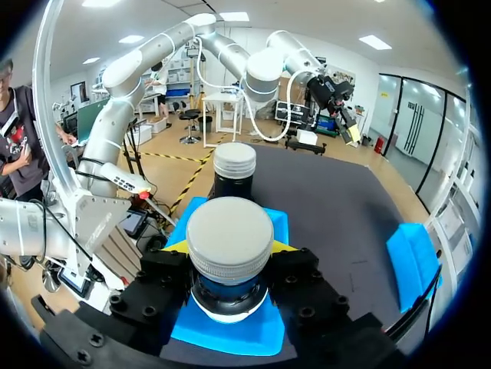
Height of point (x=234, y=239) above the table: 214 mm
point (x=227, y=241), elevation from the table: 214 mm
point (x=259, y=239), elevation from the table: 214 mm
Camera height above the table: 275 mm
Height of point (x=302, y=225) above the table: 0 mm
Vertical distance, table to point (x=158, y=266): 196 mm
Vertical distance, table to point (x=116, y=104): 229 mm
